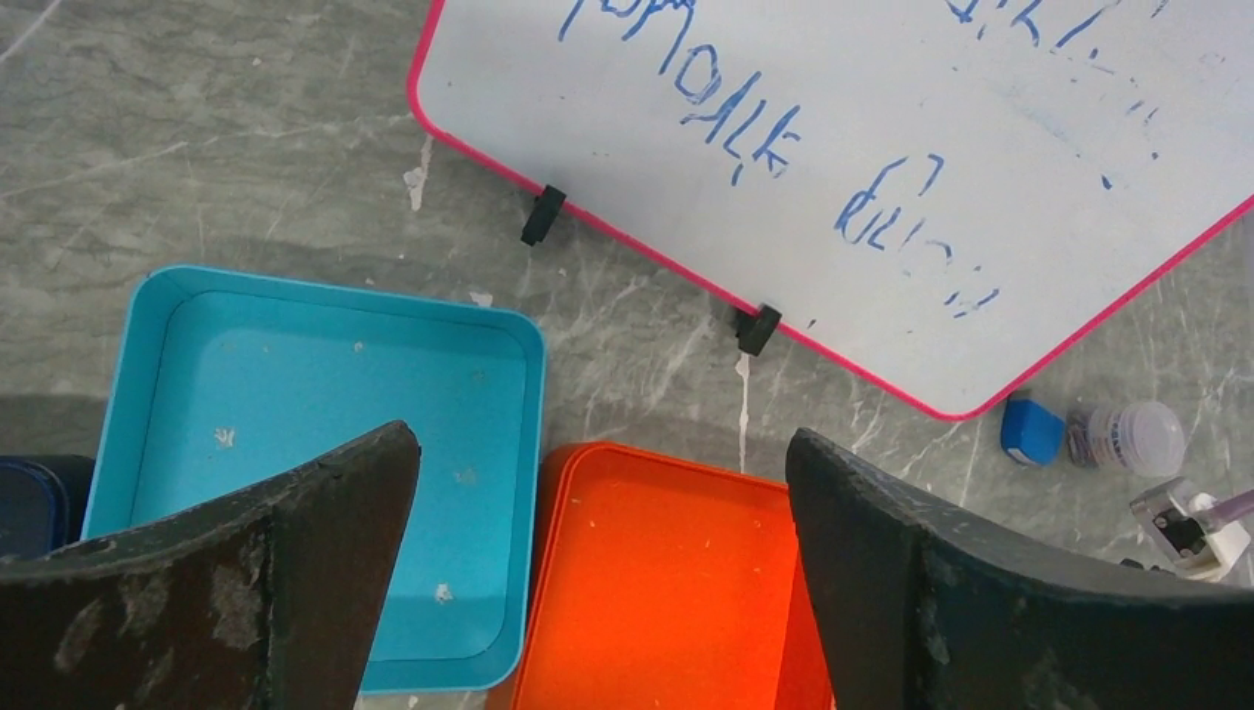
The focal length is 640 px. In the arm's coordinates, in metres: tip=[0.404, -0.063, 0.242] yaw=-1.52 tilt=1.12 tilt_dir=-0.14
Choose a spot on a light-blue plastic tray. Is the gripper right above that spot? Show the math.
Light-blue plastic tray: pixel (272, 363)
Spot straight below the gripper: (464, 461)
Error right in the image: about -0.102 m
Error up in the image: about 0.048 m
Image right, in the arm's axes = (cos(yaw), sin(yaw)) = (cos(-1.52), sin(-1.52)) = (0.051, -0.999)
Image up, in the arm's axes = (-sin(yaw), cos(yaw)) = (0.999, 0.051)
Move = error right * image right + error up * image up = -0.102 * (0.051, -0.999) + 0.048 * (0.999, 0.051) = (0.043, 0.104) m
New position = tip + move = (0.404, -0.063) + (0.043, 0.104) = (0.447, 0.041) m
Length of the move = sqrt(0.043^2 + 0.104^2) = 0.113 m
Lined up (within 0.02 m)? 0.113 >= 0.02, so no
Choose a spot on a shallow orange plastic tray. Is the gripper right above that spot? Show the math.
Shallow orange plastic tray: pixel (672, 617)
Spot straight below the gripper: (464, 461)
Error right in the image: about 0.130 m
Error up in the image: about -0.091 m
Image right, in the arm's axes = (cos(yaw), sin(yaw)) = (cos(-1.52), sin(-1.52)) = (0.051, -0.999)
Image up, in the arm's axes = (-sin(yaw), cos(yaw)) = (0.999, 0.051)
Move = error right * image right + error up * image up = 0.130 * (0.051, -0.999) + (-0.091) * (0.999, 0.051) = (-0.084, -0.135) m
New position = tip + move = (0.404, -0.063) + (-0.084, -0.135) = (0.320, -0.198) m
Length of the move = sqrt((-0.084)^2 + (-0.135)^2) = 0.159 m
Lined up (within 0.02 m)? 0.159 >= 0.02, so no
